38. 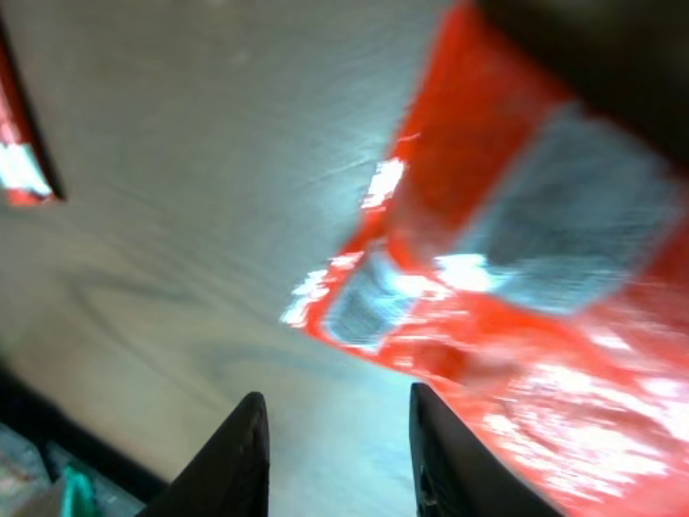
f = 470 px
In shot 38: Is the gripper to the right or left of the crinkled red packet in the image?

Right

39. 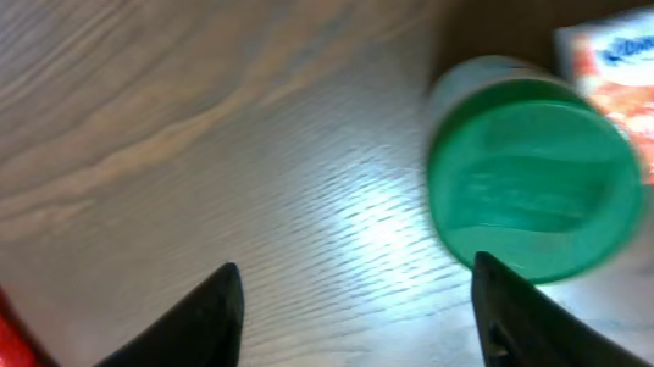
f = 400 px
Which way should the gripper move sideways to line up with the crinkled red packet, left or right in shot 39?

Right

